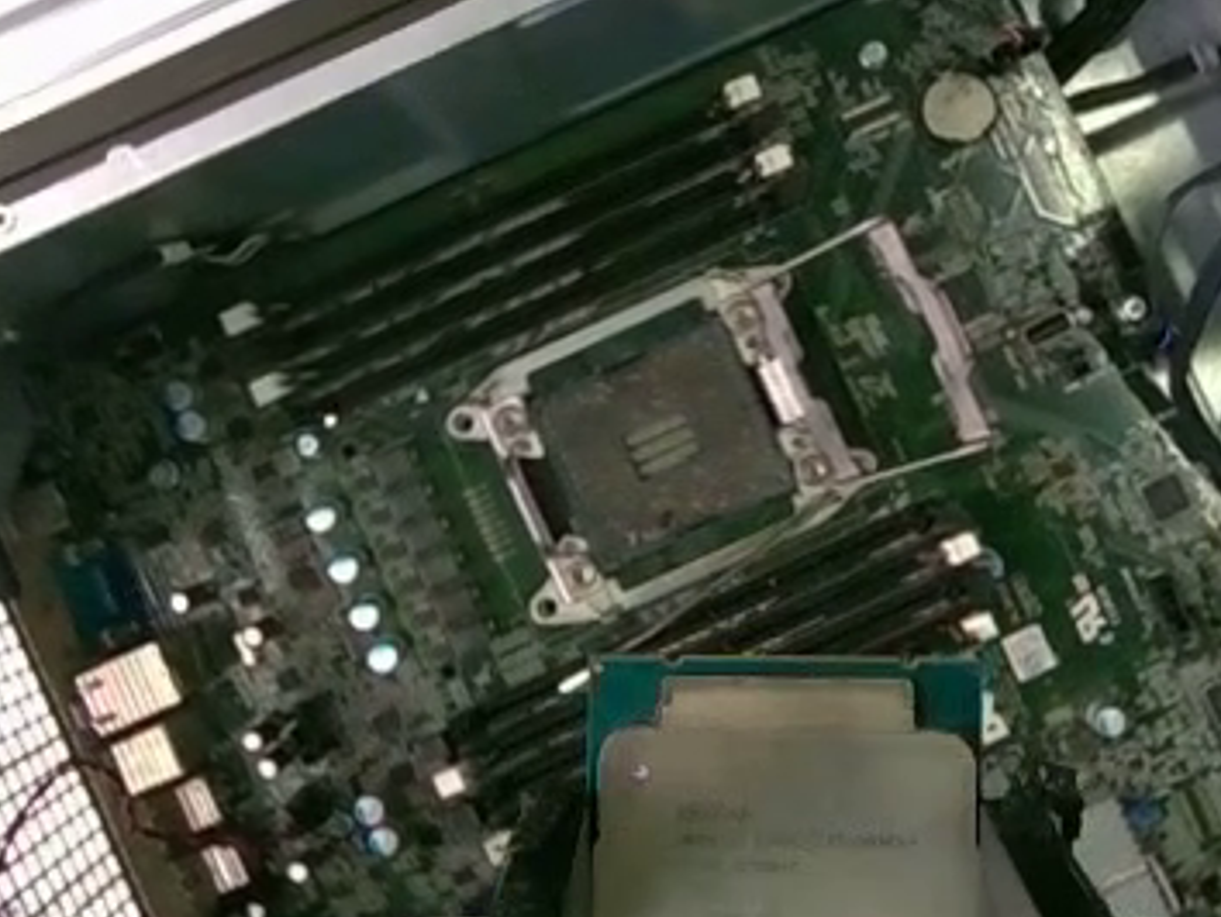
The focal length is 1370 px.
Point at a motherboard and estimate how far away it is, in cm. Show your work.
Position in the image: (760, 363)
Endpoints: (135, 859), (1182, 458)
Apparent size = √((1182 − 135)² + (859 − 458)²) = 1121 px
Actual size ≈ 29.8 cm
Distance from the camera = focal length × actual size / apparent size = 1370 × 29.8 / 1121 = 36.4 cm
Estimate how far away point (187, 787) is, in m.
0.357
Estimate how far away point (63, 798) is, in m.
0.325
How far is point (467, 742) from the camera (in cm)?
36.8
